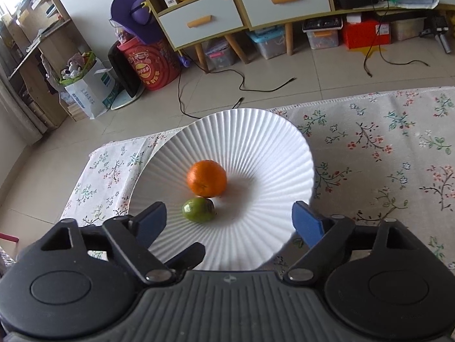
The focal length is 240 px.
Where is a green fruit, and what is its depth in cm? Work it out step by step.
Pixel: (197, 210)
Edge pixels: (182, 213), (214, 207)
Apparent span = √((214 - 182)² + (213 - 207)²) = 33 px
True span ≈ 3.4 cm
Depth = focal length × true span / apparent span = 240 × 3.4 / 33 = 24.7 cm
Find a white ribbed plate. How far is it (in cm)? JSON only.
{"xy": [264, 154], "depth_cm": 26.0}
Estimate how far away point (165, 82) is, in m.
1.32
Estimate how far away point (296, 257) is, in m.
0.20
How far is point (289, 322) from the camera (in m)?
0.04
